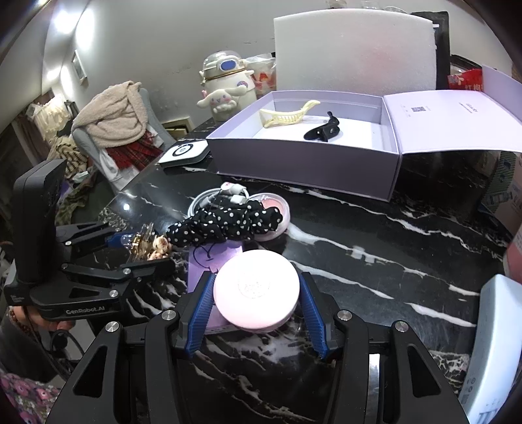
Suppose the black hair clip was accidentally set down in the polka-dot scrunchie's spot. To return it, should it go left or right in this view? right
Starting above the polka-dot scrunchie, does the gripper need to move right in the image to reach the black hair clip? yes
